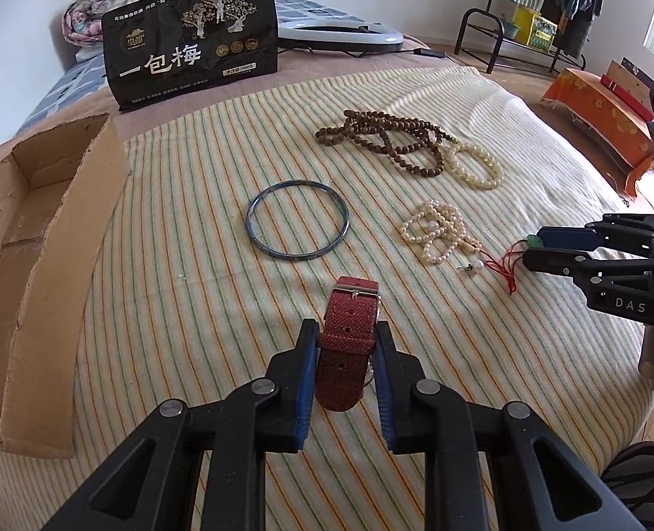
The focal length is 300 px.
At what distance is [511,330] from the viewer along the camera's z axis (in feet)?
0.535

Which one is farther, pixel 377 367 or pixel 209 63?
pixel 209 63

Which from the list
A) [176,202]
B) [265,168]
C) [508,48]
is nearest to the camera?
[176,202]

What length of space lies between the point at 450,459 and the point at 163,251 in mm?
196

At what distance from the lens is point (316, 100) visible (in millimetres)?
296

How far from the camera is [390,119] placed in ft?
0.884

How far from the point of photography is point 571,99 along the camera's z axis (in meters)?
0.994

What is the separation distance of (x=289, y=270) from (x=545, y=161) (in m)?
0.326

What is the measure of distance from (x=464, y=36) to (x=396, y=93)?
206.5cm

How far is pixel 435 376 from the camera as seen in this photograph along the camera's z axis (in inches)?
5.88

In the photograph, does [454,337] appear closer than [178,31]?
Yes

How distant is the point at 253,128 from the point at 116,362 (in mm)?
232

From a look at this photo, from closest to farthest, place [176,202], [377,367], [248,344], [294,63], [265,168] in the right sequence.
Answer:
1. [377,367]
2. [248,344]
3. [176,202]
4. [265,168]
5. [294,63]

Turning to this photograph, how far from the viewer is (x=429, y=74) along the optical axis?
0.369 metres

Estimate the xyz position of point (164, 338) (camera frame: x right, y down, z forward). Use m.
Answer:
(-0.093, 0.043, 0.152)

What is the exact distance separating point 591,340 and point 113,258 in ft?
1.175

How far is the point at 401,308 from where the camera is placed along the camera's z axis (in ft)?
0.560

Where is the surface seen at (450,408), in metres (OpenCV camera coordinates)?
(0.031, 0.037, 0.067)

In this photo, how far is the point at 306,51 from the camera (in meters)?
0.409

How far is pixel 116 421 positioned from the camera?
122 mm

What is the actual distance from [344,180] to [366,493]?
0.683ft

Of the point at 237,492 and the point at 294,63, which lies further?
the point at 294,63

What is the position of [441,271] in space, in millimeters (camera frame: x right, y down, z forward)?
(74, 4, 186)
